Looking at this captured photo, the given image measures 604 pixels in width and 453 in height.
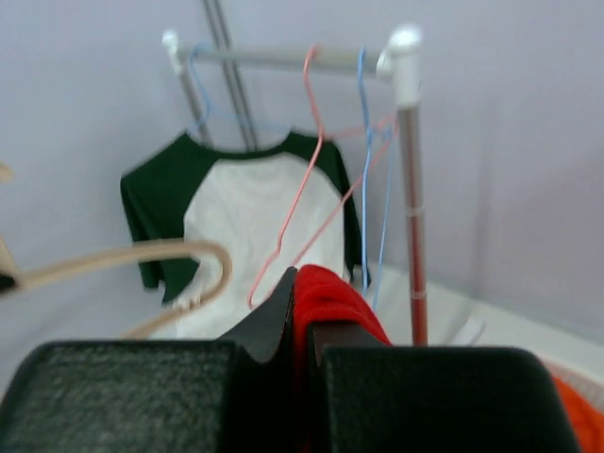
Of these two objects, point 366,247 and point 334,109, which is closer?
point 334,109

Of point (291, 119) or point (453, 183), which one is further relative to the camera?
point (291, 119)

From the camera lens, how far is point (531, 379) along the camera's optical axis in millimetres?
32

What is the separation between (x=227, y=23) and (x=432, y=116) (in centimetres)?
49.6

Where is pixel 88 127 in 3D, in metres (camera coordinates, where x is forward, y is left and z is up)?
(0.666, 0.398, 0.184)

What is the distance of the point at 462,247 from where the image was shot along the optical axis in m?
0.734

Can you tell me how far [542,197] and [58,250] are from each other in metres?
0.848

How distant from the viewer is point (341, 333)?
82 mm

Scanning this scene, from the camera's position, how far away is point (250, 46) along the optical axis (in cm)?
79.4

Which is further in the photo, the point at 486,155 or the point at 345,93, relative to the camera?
the point at 345,93

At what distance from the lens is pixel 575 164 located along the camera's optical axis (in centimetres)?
52.8

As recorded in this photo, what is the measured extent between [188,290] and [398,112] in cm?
59.4

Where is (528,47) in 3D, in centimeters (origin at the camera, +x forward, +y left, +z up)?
(48.7, -29.7, 24.2)

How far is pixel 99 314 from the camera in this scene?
0.774 meters

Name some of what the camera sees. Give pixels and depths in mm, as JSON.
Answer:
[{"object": "red cloth", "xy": [330, 293], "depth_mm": 114}]

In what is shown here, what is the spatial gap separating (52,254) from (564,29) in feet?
2.860

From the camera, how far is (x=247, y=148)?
3.162 ft

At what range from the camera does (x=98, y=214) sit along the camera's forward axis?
0.720 metres
